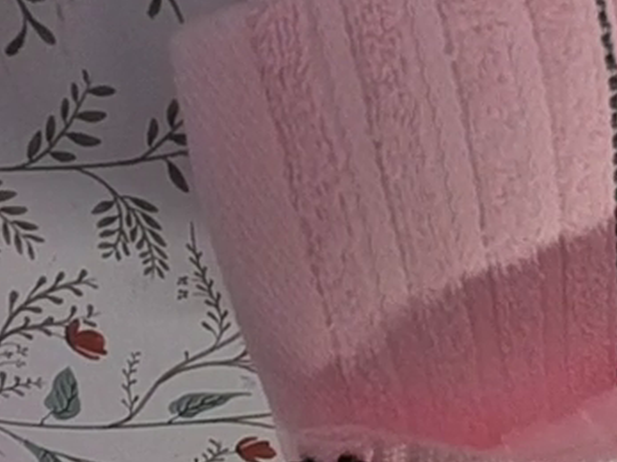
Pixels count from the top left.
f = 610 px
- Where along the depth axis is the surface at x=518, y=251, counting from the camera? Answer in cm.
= 12.1
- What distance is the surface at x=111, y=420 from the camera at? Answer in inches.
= 6.6
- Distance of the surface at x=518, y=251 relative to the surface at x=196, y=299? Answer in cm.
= 7.4
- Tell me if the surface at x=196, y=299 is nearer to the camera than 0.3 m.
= yes
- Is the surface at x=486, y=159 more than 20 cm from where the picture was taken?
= no
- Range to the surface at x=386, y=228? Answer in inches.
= 4.7
